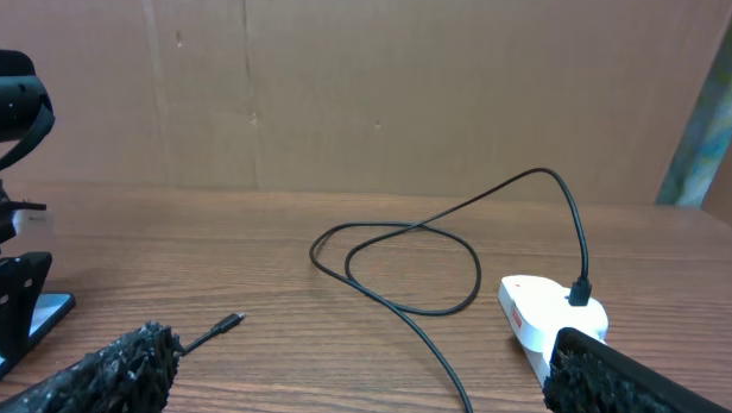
Which has the larger depth value, the cardboard wall at (347, 87) or the strip at (538, 315)? Reply in plain English. Answer: Farther: the cardboard wall
Can you tell how far the surface at (93, 248) is from the camera? Reply in plain English. Answer: 46.5 centimeters or so.
how far away is the surface at (696, 11) from the camera in this shot
Reply in plain English. Answer: Close to 51.1 centimeters.
Depth of the surface at (453, 185) from the viewer? Reply in plain English. Answer: Maybe 62.7 centimeters.
What distance separates the surface at (677, 164) from the camera? Reply in plain English. Answer: It's roughly 60.3 centimeters from the lens.
